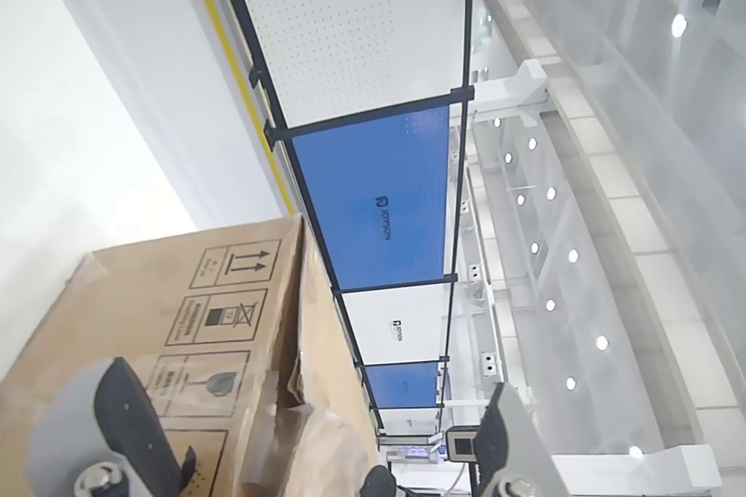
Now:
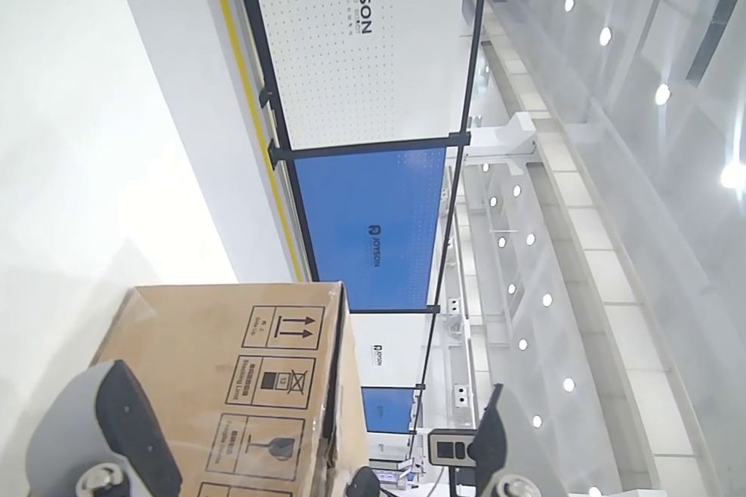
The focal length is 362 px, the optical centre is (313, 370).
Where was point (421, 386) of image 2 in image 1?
[445, 358]
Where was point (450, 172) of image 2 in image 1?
[459, 132]
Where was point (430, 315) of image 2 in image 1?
[448, 284]
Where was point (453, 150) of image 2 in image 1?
[457, 108]
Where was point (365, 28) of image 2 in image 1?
out of view
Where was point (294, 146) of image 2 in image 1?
[290, 123]
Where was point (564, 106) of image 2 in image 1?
[575, 49]
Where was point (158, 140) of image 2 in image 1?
[111, 136]
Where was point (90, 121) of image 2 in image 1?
[28, 127]
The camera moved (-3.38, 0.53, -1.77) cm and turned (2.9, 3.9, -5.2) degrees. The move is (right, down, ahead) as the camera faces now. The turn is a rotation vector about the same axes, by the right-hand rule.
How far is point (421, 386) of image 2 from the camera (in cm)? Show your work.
In image 1: (445, 358)
Lens distortion: small
Corrected for the turn = (445, 358) rotated by (-2.9, -3.9, 5.2) degrees = (417, 387)
Parallax in x = 417 - 421 = -4 px, too small to triangulate
Estimated depth: about 402.2 cm
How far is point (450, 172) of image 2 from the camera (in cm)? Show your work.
In image 1: (459, 132)
Lens distortion: small
Corrected for the turn = (459, 132) rotated by (-2.9, -3.9, 5.2) degrees = (446, 175)
Parallax in x = 446 - 450 = -4 px, too small to triangulate
Estimated depth: about 219.9 cm
